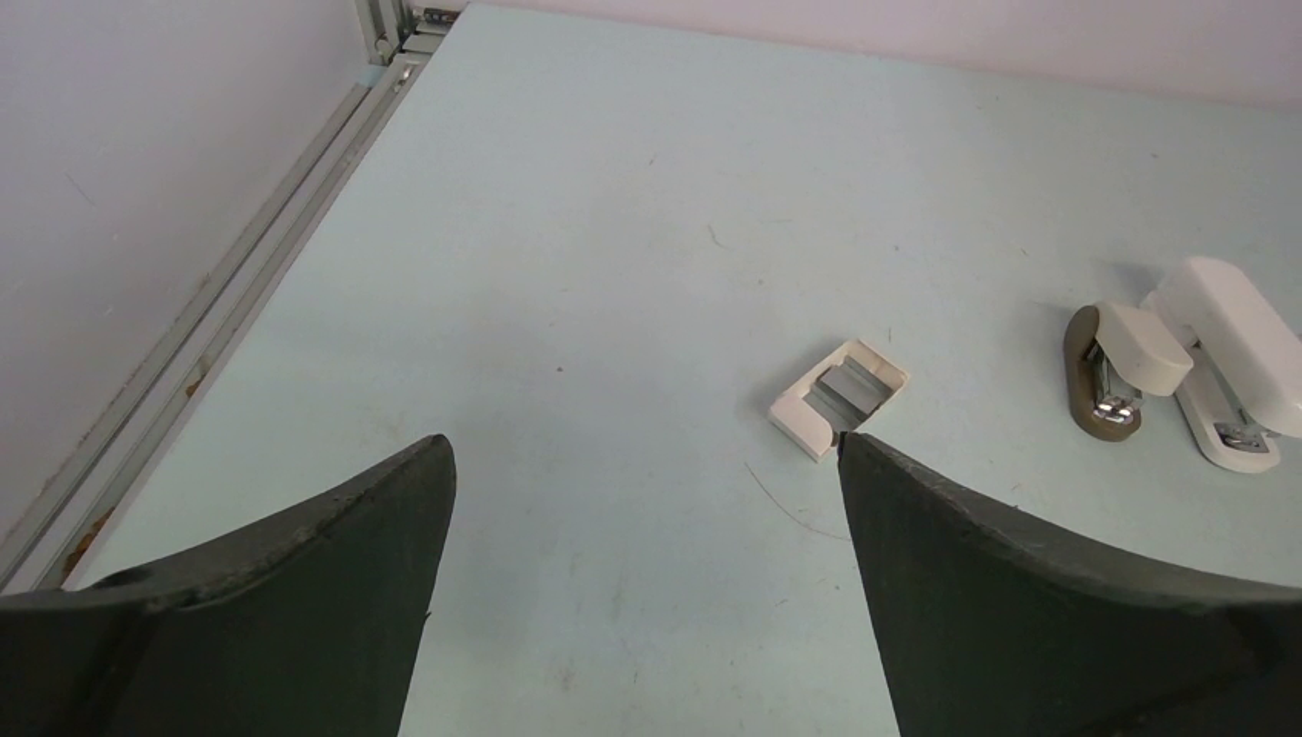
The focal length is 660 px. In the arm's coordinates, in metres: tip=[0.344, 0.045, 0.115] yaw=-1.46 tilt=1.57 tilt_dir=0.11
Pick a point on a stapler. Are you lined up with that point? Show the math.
Stapler: at (1241, 390)
Going straight down, the gripper lands at: (631, 614)
Offset right in the image ≈ 0.255 m
Offset up in the image ≈ 0.086 m
Image right, in the arm's axes = (cos(yaw), sin(yaw)) = (cos(-1.46), sin(-1.46)) = (0.111, -0.994)
Image up, in the arm's axes = (-sin(yaw), cos(yaw)) = (0.994, 0.111)
Move = offset right * image right + offset up * image up = 0.255 * (0.111, -0.994) + 0.086 * (0.994, 0.111) = (0.114, -0.244) m
New position = tip + move = (0.344, 0.045) + (0.114, -0.244) = (0.458, -0.199) m
Length of the move = sqrt(0.114^2 + (-0.244)^2) = 0.269 m
Lined up (within 0.02 m)? 0.269 >= 0.02, so no
